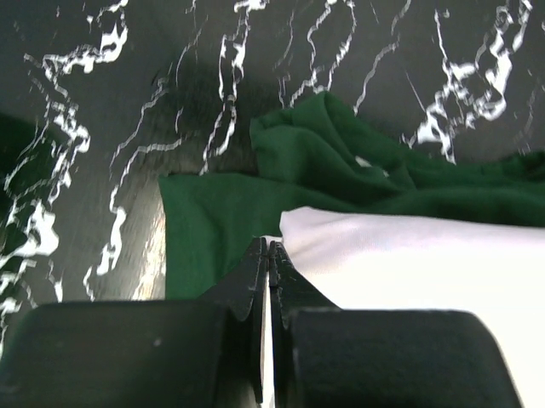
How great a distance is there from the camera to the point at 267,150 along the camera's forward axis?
0.242 metres

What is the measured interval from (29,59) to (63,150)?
6.8 centimetres

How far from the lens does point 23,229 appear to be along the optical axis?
0.246m

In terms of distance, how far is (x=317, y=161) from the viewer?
233 mm

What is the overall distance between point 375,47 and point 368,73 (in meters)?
0.020

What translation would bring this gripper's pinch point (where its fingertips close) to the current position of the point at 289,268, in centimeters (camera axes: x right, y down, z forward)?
(0.7, 0.1, -4.0)

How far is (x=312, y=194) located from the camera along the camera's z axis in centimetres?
23.1

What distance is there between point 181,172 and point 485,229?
216 millimetres

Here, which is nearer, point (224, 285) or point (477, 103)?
point (224, 285)

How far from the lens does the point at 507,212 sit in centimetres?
22.7

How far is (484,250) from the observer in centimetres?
21.7

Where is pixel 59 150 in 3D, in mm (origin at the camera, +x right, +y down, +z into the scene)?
(-158, -42, 242)

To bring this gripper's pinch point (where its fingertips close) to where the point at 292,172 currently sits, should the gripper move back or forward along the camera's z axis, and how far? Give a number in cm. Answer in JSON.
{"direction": "forward", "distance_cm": 8.6}

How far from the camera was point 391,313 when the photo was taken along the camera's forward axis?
0.034 meters

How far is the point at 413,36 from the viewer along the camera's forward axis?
0.810 feet

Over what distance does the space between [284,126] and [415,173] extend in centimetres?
10.2

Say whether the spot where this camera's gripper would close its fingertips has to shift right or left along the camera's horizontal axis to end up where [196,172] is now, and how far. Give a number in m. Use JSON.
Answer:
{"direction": "left", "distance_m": 0.056}

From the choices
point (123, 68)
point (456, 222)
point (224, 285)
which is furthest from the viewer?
point (123, 68)

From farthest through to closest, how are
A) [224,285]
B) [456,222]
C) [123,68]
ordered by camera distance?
[123,68] → [456,222] → [224,285]

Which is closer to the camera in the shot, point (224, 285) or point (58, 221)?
point (224, 285)

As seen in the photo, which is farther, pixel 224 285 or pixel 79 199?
pixel 79 199

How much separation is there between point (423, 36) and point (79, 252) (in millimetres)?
307

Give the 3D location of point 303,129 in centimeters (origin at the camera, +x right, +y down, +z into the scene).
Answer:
(2.1, -5.5, 23.3)

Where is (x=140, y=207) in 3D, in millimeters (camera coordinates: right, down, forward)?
(-100, 1, 248)

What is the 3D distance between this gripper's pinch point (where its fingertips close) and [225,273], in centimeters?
11.1

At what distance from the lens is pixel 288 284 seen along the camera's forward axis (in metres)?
0.094

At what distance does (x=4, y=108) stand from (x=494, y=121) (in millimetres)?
367
